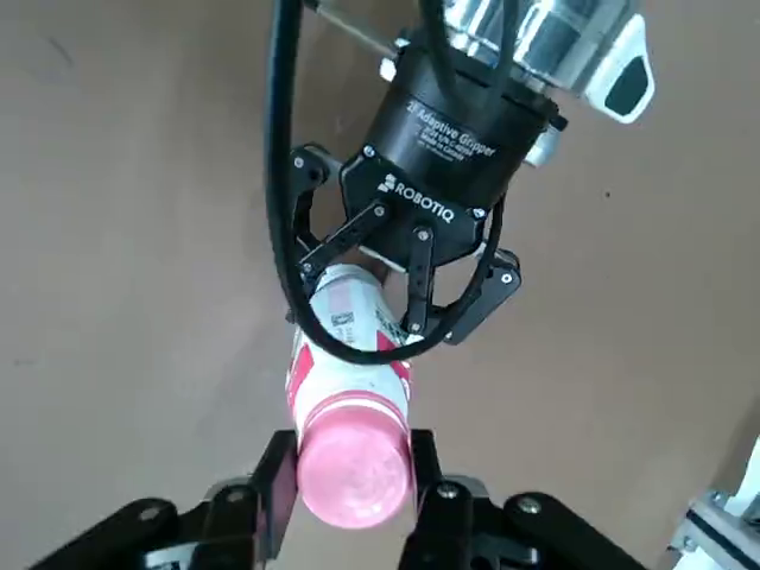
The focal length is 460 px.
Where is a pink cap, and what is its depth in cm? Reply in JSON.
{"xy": [354, 474], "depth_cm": 13.5}
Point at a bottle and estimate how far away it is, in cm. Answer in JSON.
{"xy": [349, 409], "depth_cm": 14.2}
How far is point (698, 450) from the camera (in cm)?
45.7
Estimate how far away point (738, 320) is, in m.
0.43
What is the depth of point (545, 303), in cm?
38.5
